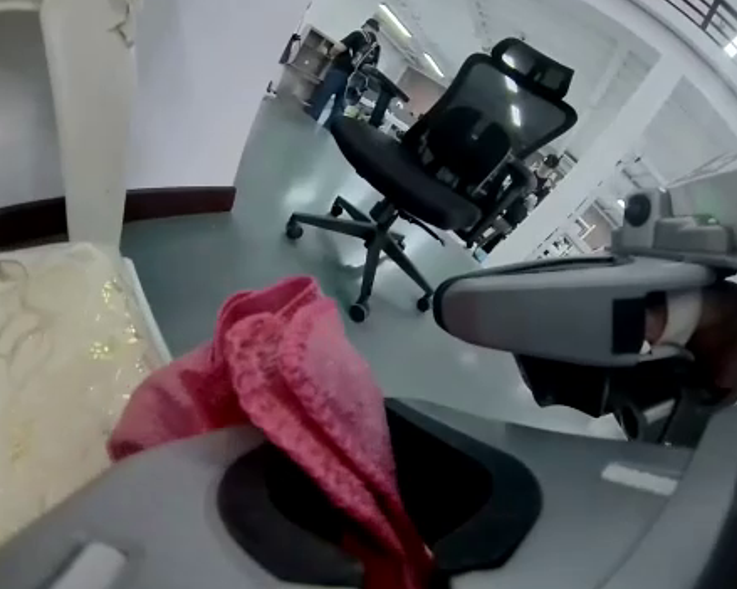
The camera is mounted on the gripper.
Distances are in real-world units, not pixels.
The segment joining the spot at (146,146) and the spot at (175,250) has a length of 11.5 inches.
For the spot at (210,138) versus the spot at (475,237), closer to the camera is the spot at (210,138).
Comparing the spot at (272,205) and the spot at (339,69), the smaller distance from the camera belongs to the spot at (272,205).
